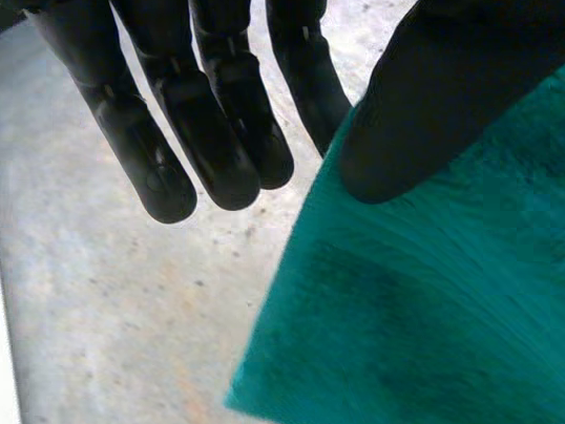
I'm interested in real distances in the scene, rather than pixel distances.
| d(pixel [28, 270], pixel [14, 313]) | 7.4 centimeters |
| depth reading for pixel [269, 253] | 59.5 centimeters |
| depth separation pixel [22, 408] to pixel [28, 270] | 11.8 centimeters |
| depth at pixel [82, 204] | 73.2 centimeters |
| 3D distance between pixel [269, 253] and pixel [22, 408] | 40.6 centimeters |
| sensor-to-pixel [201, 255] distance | 62.1 centimeters |
